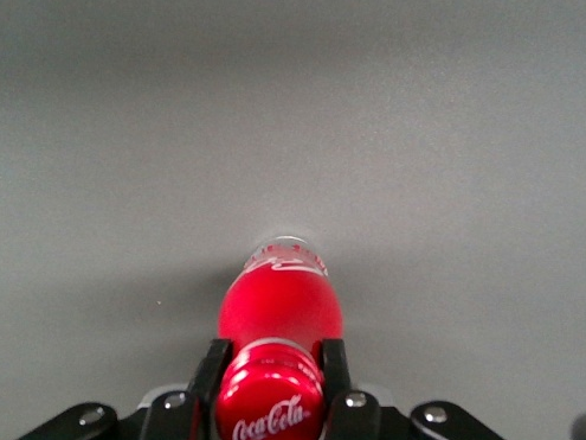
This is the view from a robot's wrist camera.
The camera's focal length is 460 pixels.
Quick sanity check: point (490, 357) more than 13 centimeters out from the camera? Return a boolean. True
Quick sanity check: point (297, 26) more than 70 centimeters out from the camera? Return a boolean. False
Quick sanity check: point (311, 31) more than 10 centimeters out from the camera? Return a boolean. True
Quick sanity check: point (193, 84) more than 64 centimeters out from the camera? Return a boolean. False
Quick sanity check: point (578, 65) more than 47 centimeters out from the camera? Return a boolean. False
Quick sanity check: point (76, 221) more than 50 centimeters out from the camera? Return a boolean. False
